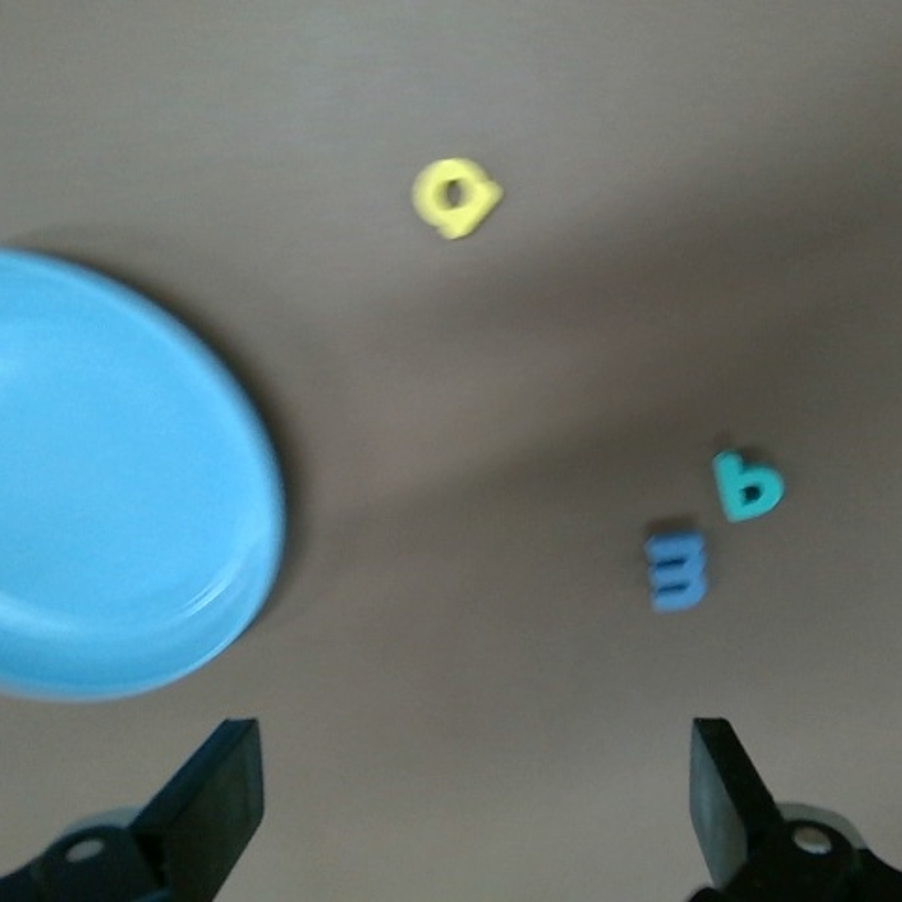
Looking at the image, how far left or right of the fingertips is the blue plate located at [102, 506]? 17.4 cm to the left
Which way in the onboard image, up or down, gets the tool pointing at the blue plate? up
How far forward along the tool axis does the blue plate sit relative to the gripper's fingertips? ~15.5 cm
